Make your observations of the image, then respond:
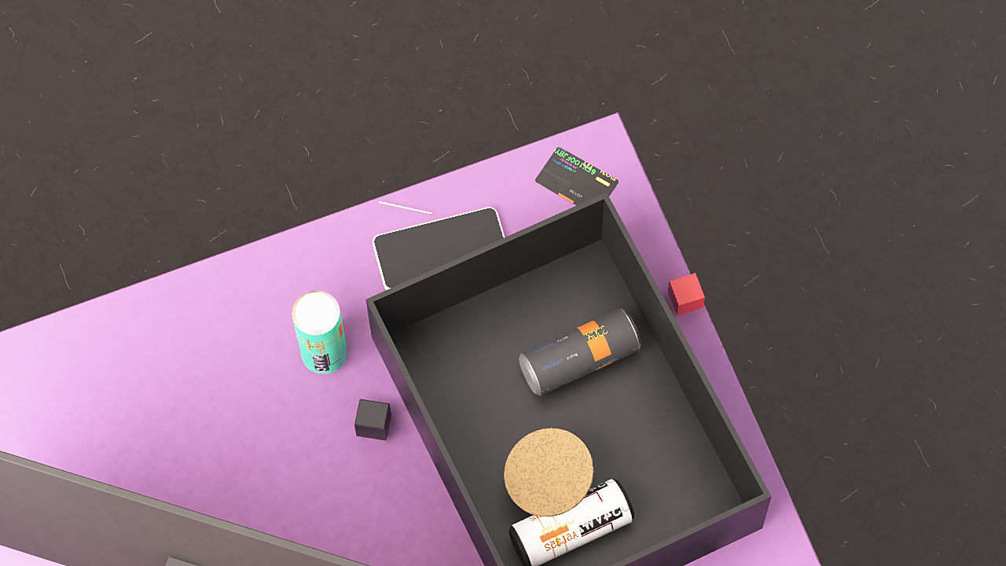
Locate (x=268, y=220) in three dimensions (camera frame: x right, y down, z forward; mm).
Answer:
(-365, -97, 4089)

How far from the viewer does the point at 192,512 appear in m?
2.494

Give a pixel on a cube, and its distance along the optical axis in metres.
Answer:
(686, 294), 3.026 metres

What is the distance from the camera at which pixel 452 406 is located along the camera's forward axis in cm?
300.8

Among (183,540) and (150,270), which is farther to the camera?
(150,270)

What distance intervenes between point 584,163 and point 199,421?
1.802ft

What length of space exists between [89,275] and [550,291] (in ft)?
3.982

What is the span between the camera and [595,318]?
304.7 cm

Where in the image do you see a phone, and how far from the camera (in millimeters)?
(434, 244), 3079 millimeters

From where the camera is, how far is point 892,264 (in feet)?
13.291

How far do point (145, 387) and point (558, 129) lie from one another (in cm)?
127.8

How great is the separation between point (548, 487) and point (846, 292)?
4.060 ft

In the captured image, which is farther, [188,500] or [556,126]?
[556,126]

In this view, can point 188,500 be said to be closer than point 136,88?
Yes

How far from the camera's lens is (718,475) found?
2.974 meters

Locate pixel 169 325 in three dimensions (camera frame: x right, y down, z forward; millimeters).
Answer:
(-387, 50, 3052)

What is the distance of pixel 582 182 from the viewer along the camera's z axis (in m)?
3.115

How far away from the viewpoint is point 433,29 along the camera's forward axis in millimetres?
4212

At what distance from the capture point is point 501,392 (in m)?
3.014
